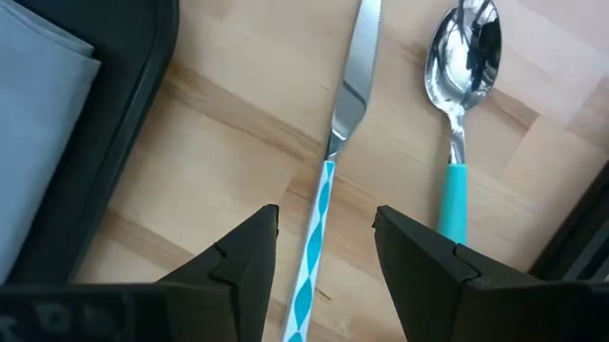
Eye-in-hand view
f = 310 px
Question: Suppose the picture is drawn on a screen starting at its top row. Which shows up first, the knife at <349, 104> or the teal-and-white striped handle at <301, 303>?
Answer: the knife

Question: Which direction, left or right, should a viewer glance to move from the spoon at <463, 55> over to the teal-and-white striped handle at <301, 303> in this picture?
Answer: left

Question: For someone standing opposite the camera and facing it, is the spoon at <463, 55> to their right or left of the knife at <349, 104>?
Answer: left

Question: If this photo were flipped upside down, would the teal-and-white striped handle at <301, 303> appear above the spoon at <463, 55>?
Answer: yes

